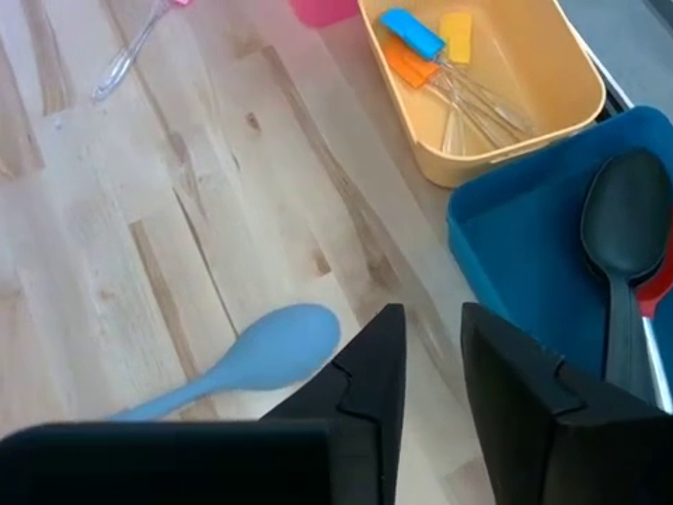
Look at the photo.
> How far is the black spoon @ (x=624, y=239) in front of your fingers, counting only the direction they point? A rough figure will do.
approx. 224 millimeters
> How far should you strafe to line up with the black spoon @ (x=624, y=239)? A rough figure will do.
158 millimeters right
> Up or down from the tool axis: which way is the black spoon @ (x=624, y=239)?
down
